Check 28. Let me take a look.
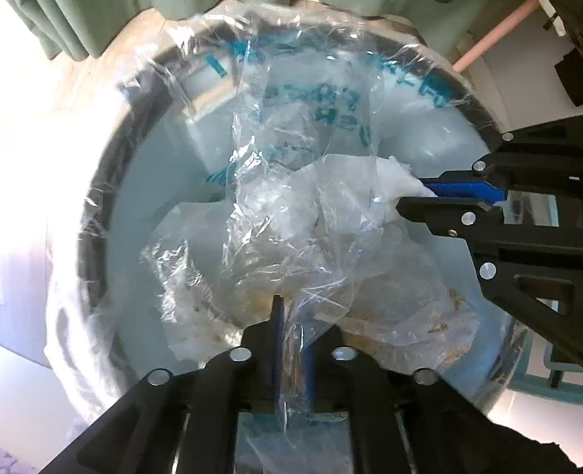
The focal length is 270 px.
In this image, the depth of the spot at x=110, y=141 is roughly 78 mm.
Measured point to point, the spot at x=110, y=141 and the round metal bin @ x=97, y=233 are 35 mm apart.
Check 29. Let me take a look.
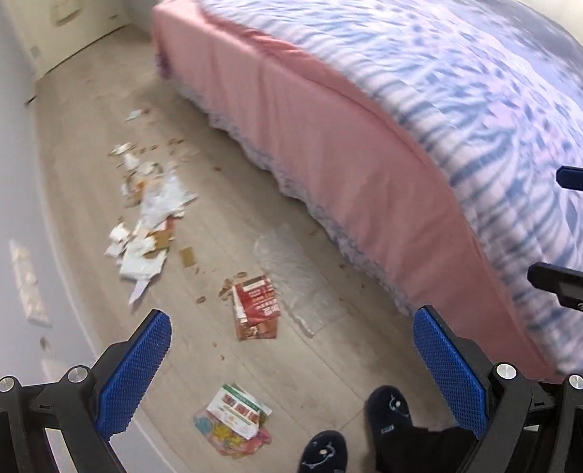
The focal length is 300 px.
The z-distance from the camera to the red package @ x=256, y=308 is 808 mm.
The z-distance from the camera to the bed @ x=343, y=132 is 548 mm.
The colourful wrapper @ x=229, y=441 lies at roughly 631 mm from the camera.
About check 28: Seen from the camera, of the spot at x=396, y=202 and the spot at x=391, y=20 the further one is the spot at x=391, y=20.
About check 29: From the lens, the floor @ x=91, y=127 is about 1173 mm away.
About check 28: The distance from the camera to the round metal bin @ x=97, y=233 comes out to 79 mm.
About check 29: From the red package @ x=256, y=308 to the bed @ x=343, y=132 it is 517 mm.
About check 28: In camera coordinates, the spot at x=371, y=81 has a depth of 138 mm.
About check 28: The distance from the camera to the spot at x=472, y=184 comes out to 106 mm.
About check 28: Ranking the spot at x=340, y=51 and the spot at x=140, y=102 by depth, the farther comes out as the spot at x=340, y=51.
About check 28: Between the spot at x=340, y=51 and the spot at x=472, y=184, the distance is 98 mm.
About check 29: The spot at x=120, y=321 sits 781 mm from the camera.
